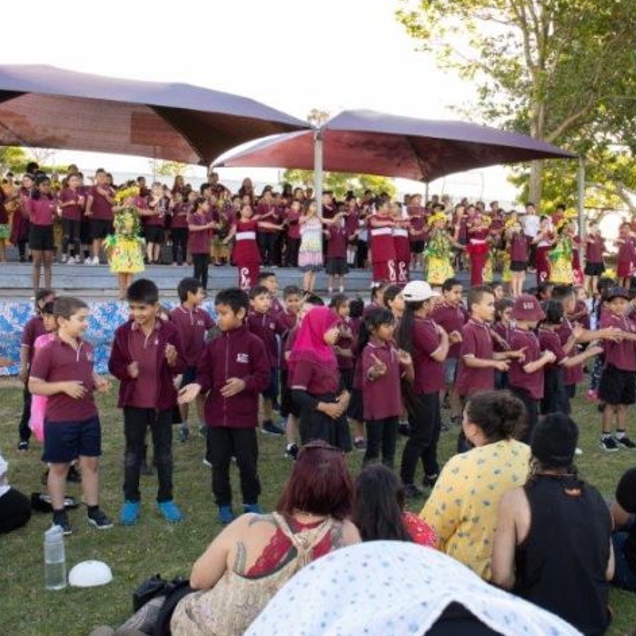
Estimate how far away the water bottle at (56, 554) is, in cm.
478.1
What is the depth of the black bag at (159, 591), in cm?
418.4
